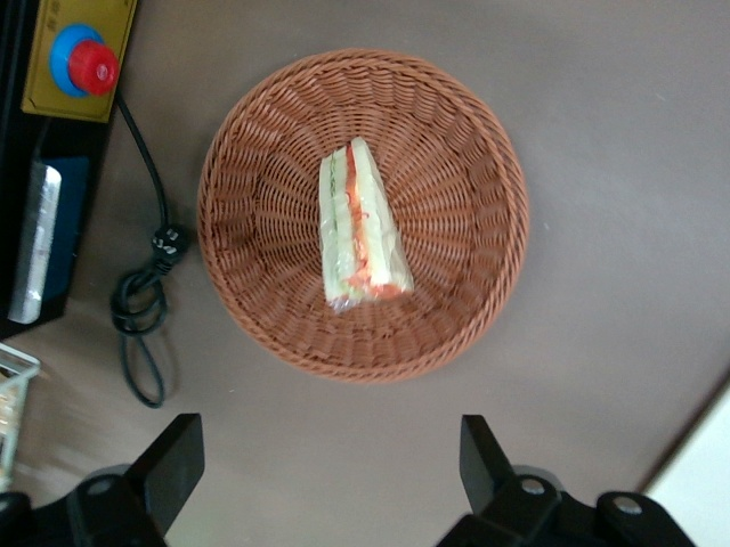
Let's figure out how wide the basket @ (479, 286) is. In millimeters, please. 288 mm.
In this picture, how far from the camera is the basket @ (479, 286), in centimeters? 39.8 cm.
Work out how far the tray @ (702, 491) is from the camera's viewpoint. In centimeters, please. 45.9 cm.
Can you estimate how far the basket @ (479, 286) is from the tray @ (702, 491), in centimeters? 33.2 cm.
